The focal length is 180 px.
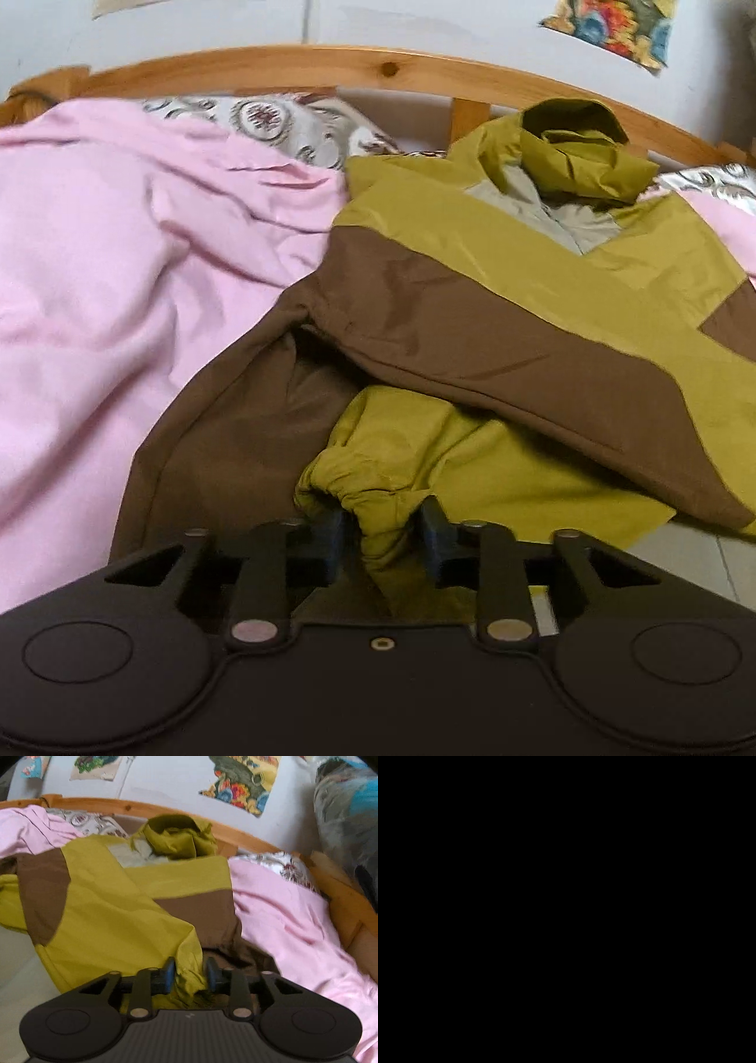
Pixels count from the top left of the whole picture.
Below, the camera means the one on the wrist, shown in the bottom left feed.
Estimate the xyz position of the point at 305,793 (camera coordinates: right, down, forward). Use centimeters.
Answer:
(45.1, -50.3, 44.5)

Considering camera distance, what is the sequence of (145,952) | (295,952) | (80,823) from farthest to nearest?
(80,823), (295,952), (145,952)

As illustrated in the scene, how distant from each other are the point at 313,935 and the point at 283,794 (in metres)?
0.557

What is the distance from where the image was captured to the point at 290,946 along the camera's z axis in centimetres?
24.2

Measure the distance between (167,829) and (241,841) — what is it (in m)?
0.245

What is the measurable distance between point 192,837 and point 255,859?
191 mm

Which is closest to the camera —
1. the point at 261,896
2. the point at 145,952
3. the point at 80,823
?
the point at 145,952

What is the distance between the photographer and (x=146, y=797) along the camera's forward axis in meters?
0.523

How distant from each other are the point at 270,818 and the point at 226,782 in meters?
0.210

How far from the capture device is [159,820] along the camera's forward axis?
420 millimetres

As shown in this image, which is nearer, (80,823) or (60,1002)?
(60,1002)

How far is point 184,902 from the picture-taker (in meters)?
0.281

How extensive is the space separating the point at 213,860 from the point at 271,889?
147 millimetres

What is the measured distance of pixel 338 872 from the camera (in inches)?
14.26

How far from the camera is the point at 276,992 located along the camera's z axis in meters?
0.065

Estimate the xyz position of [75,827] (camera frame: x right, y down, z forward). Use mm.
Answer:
(-374, -299, 409)

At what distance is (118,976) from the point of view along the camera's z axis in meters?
0.081

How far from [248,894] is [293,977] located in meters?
0.197

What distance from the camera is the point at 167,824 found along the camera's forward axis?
43.5 centimetres

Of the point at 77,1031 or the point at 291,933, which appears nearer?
the point at 77,1031

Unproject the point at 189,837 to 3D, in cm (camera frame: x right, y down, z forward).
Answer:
(-0.7, -20.0, 39.3)

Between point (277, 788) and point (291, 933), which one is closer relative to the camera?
point (291, 933)

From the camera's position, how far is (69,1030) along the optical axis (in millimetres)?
38
